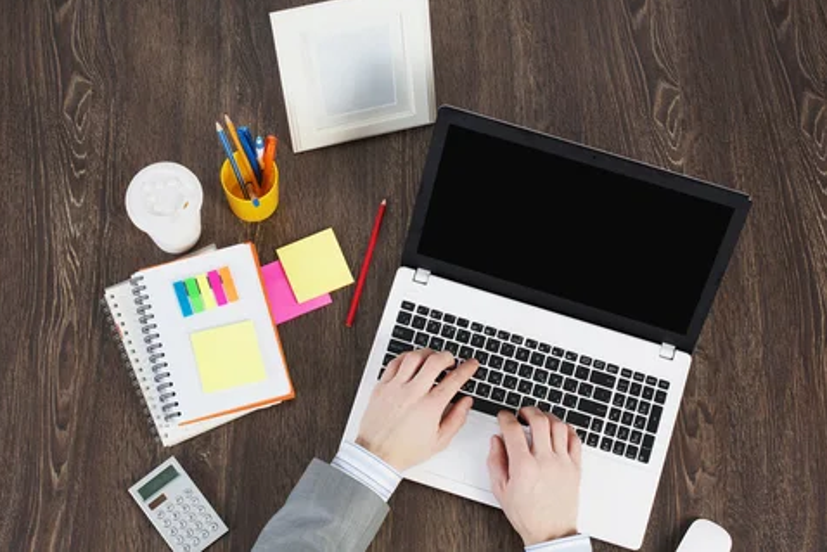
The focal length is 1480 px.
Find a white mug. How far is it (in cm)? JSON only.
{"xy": [166, 205], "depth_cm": 177.3}
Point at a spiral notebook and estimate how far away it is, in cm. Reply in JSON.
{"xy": [199, 341], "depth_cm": 177.3}
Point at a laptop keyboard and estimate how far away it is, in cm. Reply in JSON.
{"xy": [542, 381], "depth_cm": 177.2}
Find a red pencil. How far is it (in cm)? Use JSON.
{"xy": [365, 265], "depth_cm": 182.6}
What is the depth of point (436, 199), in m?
1.747
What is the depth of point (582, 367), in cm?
177.3
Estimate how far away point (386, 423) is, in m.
1.720
